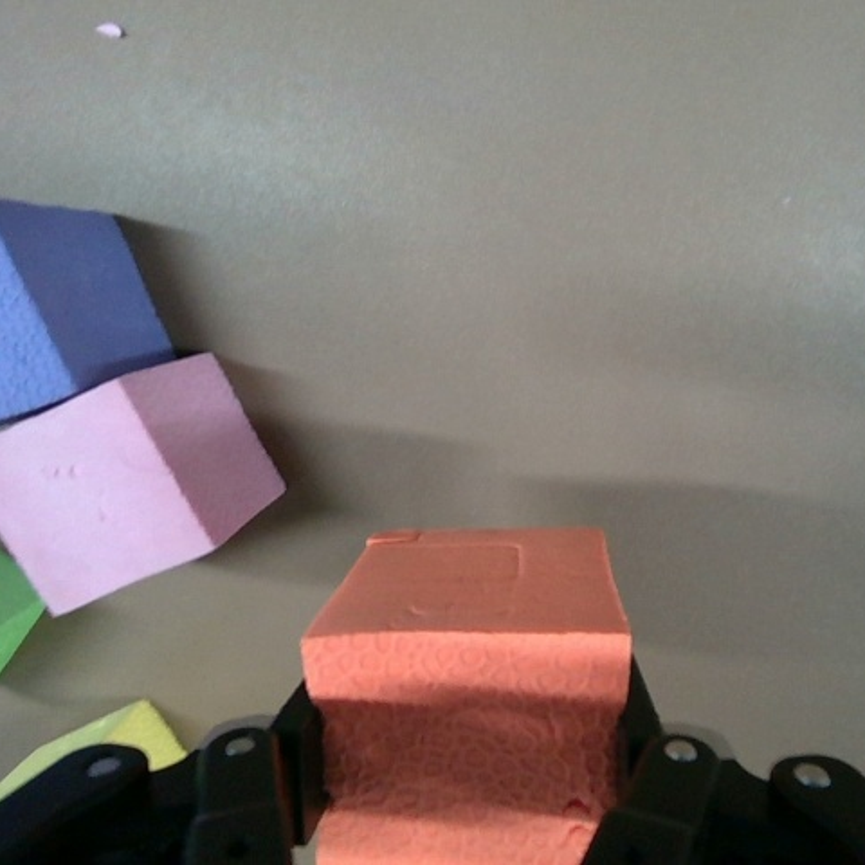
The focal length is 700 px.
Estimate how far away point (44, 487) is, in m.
0.214
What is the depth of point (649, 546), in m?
0.272
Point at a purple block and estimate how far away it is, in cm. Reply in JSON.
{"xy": [45, 307], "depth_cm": 20.3}
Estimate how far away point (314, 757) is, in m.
0.127
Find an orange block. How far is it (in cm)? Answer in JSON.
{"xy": [467, 653], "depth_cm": 12.5}
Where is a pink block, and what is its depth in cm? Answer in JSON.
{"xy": [107, 491], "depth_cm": 21.3}
